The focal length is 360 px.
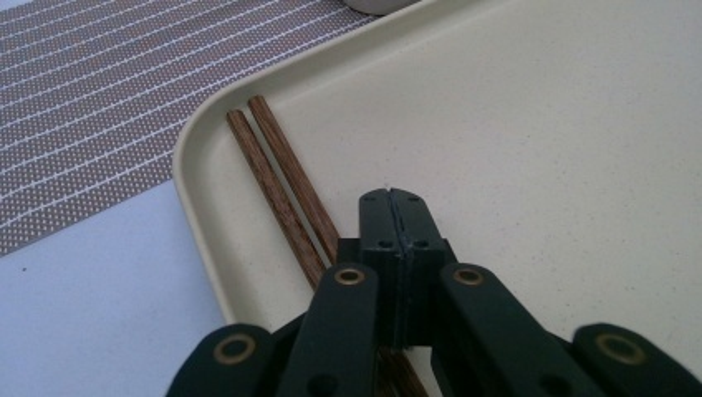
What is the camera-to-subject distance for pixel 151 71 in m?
0.162

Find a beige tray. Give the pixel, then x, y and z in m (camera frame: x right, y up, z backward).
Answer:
(537,124), at (0.069, 0.027, -0.132)

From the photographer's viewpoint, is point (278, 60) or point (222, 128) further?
point (278, 60)

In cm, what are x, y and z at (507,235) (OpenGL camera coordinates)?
(5.0, -1.2, -11.4)

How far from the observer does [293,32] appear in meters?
0.168

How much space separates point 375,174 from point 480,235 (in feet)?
0.134

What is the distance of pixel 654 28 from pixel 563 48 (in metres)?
0.041

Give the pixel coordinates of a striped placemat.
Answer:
[81, 100]

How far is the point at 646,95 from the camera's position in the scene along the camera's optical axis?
0.447ft

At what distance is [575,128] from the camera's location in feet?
0.429

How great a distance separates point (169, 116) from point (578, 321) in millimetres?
163

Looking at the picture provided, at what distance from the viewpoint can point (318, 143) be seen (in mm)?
135

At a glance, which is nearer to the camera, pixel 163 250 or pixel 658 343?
pixel 658 343

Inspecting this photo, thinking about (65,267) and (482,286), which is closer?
(482,286)

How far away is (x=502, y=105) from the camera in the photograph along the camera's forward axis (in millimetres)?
138

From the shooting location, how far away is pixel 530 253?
111 mm

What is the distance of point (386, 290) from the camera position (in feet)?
0.239

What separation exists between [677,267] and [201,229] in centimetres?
14.4

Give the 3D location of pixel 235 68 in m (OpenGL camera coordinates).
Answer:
(-0.051, 0.058, -0.159)
